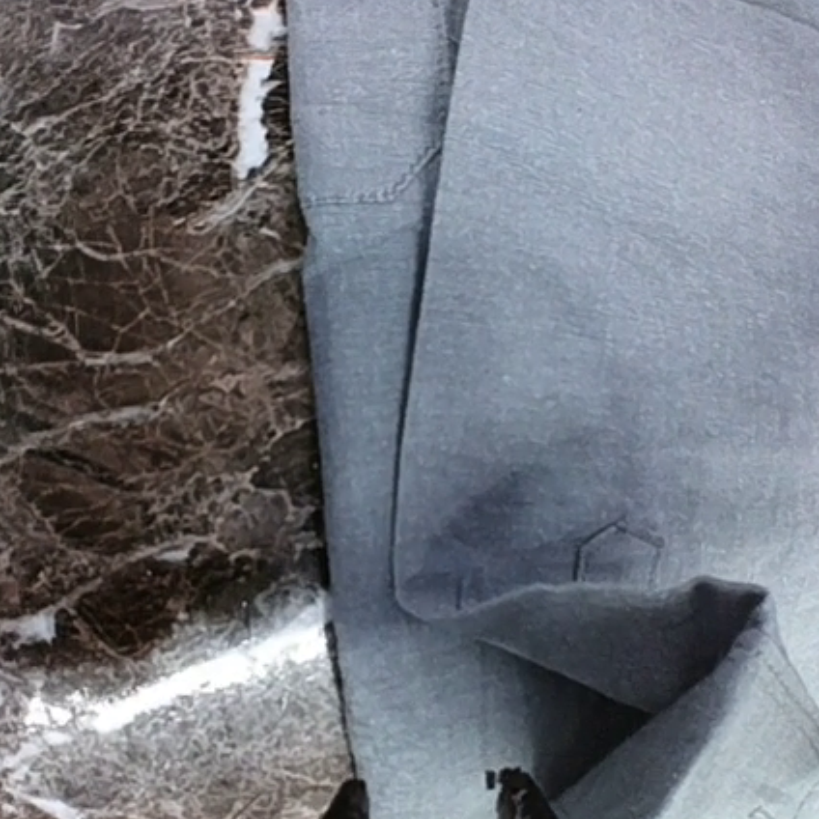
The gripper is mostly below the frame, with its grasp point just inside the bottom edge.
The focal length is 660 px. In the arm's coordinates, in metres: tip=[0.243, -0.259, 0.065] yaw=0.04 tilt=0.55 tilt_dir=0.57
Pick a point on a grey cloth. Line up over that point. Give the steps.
Grey cloth: at (628, 267)
Spot straight below the gripper: (328, 676)
Gap right in the image ~ 0.076 m
Gap up in the image ~ 0.088 m
Image right, in the arm's axes = (cos(yaw), sin(yaw)) = (cos(0.04), sin(0.04)) = (0.999, 0.040)
Image up, in the arm's axes = (-sin(yaw), cos(yaw)) = (-0.040, 0.999)
Move = gap right * image right + gap up * image up = 0.076 * (0.999, 0.040) + 0.088 * (-0.040, 0.999) = (0.072, 0.091) m
Target = tip + move = (0.243, -0.259) + (0.072, 0.091) = (0.315, -0.168) m
Length of the move = sqrt(0.072**2 + 0.091**2) = 0.116 m
Lined up before moving (within 0.02 m)? 0.116 >= 0.02, so no
